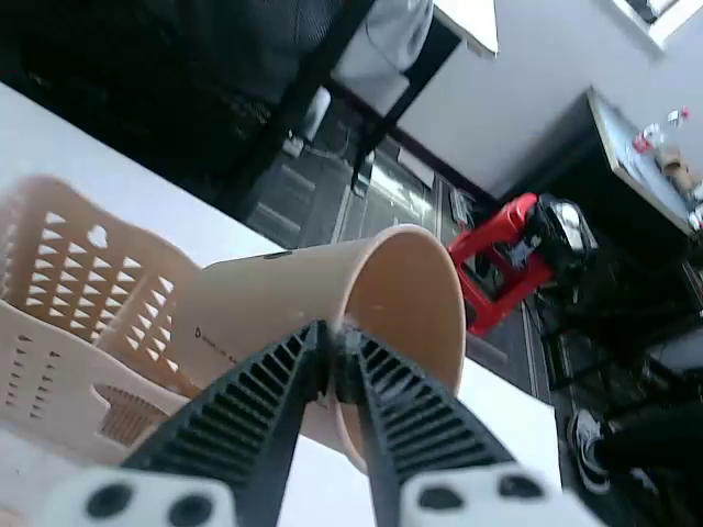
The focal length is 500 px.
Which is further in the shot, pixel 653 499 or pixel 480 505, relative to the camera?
pixel 653 499

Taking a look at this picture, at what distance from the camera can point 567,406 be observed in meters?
2.069

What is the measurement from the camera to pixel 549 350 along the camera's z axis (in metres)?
2.205

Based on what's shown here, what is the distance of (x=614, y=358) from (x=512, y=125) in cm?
117.5

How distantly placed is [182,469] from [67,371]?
0.741ft

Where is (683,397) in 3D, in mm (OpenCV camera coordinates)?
(1426, 596, 2104)

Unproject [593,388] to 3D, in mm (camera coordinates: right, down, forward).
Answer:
(1111, 588, 2243)

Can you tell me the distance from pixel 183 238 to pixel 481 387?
0.397 meters

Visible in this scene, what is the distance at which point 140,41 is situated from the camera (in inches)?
27.68

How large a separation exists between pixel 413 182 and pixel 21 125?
198.3 cm

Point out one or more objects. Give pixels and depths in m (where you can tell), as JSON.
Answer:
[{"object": "paper cup", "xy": [275, 290]}, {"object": "basket", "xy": [65, 286], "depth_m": 0.351}]

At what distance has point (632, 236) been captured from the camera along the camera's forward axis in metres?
2.193

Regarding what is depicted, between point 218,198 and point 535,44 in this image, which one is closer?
point 218,198

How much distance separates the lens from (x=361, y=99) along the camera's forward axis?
2.271 metres

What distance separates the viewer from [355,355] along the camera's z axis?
11.8 cm

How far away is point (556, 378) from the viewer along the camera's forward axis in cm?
212.8

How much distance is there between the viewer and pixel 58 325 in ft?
1.204

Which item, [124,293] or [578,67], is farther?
[578,67]
